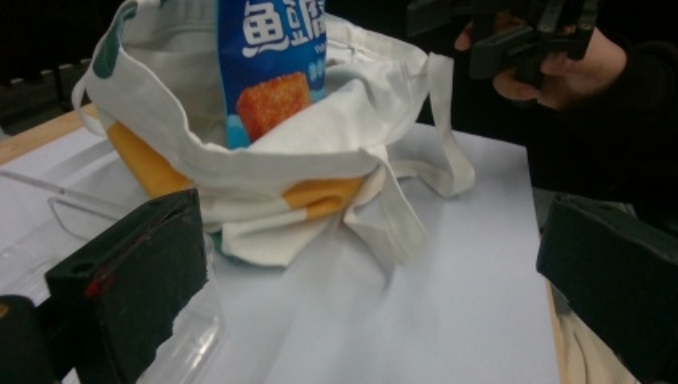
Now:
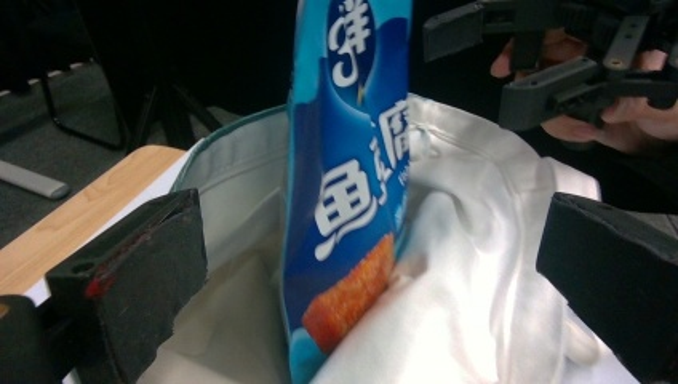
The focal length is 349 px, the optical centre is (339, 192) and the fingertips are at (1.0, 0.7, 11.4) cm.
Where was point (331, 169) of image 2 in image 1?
[255, 4]
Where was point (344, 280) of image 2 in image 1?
[265, 85]
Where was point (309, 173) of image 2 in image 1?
out of view
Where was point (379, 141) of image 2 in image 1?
[295, 7]
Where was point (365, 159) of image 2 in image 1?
[279, 6]
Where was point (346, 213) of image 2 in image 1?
[265, 36]
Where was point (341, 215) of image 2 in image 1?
[262, 36]
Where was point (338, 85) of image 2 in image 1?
out of view
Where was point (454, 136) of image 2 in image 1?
[377, 55]
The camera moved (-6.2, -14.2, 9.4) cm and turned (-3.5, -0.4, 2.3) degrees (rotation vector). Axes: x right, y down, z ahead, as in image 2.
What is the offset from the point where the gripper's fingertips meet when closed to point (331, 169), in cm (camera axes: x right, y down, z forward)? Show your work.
Same point in image 1: (255, 4)
Lens distortion: small
With the camera's turn undone = (255, 4) rotated by (3.5, 0.4, -2.3) degrees = (246, -20)
Shift in y = -20 − 169 = -189 px
Pixels from centre = -20 − 192 = -212 px
Depth = (focal length × move down − pixels from centre × move ahead) / shift = (349 × (-14.2) − (-212) × 9.4) / (-189) = (-4955.8 − (-1992.8)) / (-189) = -2963 / (-189) = 15.7 cm
Right of the camera = (x − centre x) × depth / focal length = (331 − 339) × 15.7 / 349 = -0.4 cm
Down from the camera = (y − centre y) × depth / focal length = (169 − 192) × 15.7 / 349 = -1.0 cm
Offset = (right, down, depth) − fingertips = (-0.4, -1.0, 15.7) − (1.0, 0.7, 11.4) = (-1.4, -1.7, 4.3) cm
Is that point where the fingertips would close? no
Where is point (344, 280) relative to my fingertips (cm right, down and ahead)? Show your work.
Same point in image 1: (265, 85)
Lens distortion: small
With the camera's turn undone = (265, 85) rotated by (3.5, 0.4, -2.3) degrees = (261, 64)
Shift in y = 64 − 280 = -216 px
Pixels from centre = 64 − 192 = -128 px
Depth = (focal length × move down − pixels from centre × move ahead) / shift = (349 × (-14.2) − (-128) × 9.4) / (-216) = (-4955.8 − (-1203.2)) / (-216) = -3752.6 / (-216) = 17.4 cm
Right of the camera = (x − centre x) × depth / focal length = (344 − 339) × 17.4 / 349 = 0.2 cm
Down from the camera = (y − centre y) × depth / focal length = (280 − 192) × 17.4 / 349 = 4.4 cm
Offset = (right, down, depth) − fingertips = (0.2, 4.4, 17.4) − (1.0, 0.7, 11.4) = (-0.8, 3.7, 6.0) cm
Is that point where the fingertips would close? no
